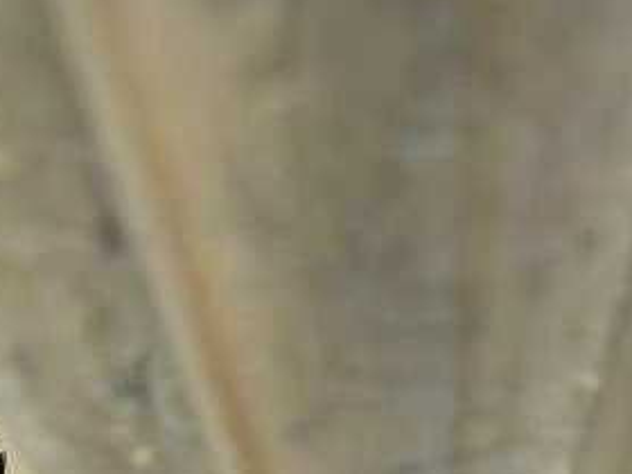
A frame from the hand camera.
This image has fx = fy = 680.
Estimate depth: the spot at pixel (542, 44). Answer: 35 mm
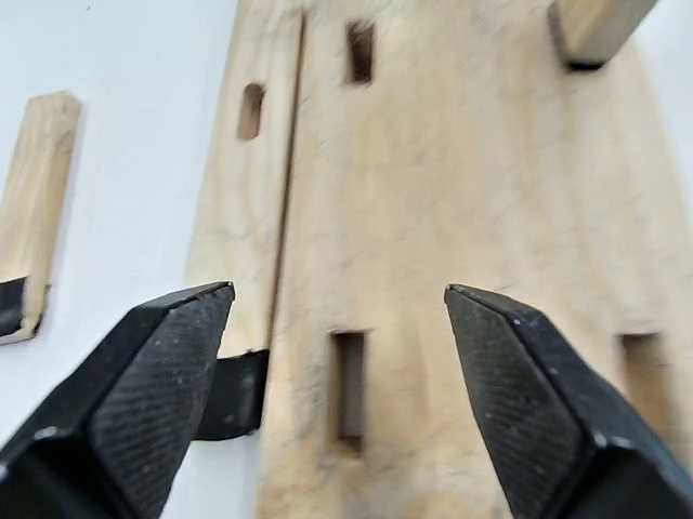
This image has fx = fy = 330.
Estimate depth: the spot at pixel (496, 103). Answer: 141 mm
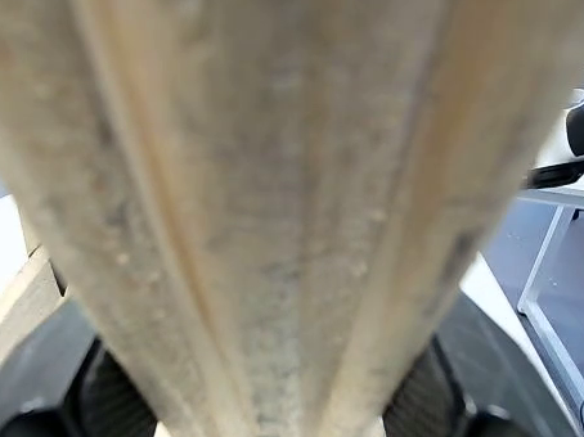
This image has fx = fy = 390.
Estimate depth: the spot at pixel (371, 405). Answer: 68 mm
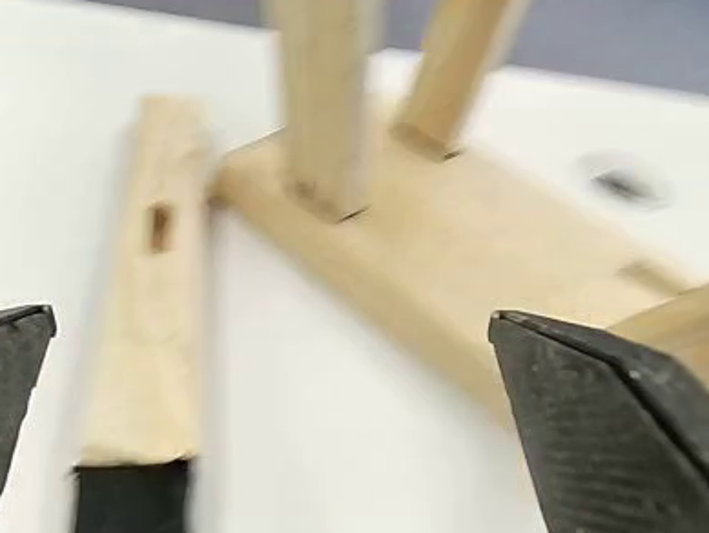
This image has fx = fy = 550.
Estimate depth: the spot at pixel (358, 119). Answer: 216 mm
